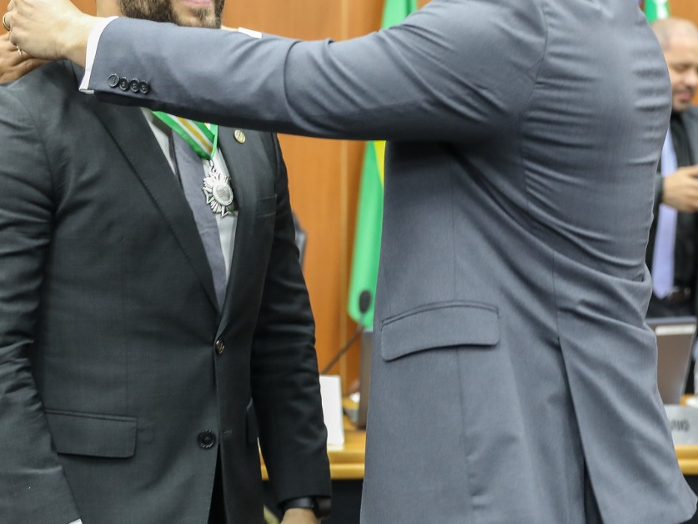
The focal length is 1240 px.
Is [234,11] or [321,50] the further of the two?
[234,11]

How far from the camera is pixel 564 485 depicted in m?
1.41

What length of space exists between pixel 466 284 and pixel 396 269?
0.29 feet

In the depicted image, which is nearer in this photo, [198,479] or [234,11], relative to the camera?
[198,479]

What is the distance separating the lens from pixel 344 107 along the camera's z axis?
134 cm

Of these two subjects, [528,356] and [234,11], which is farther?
[234,11]

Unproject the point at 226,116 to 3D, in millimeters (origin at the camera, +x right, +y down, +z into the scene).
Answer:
(-134, -159, 1343)

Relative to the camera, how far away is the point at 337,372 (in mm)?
5555

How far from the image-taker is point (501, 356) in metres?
1.38

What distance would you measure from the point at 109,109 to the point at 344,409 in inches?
74.0

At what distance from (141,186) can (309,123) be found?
22cm

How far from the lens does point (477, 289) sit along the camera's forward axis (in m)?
1.39

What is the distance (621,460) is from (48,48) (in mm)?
809

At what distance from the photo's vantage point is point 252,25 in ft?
17.6

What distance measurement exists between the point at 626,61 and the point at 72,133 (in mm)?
636

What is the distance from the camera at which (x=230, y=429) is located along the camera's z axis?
1492 mm

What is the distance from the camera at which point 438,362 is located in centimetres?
139

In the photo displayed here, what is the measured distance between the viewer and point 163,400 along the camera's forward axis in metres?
1.43

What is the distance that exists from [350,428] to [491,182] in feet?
5.25

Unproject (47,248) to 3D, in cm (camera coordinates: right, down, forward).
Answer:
(-34, -2, 138)

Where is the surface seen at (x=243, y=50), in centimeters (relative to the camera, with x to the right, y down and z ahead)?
(-12, -23, 135)
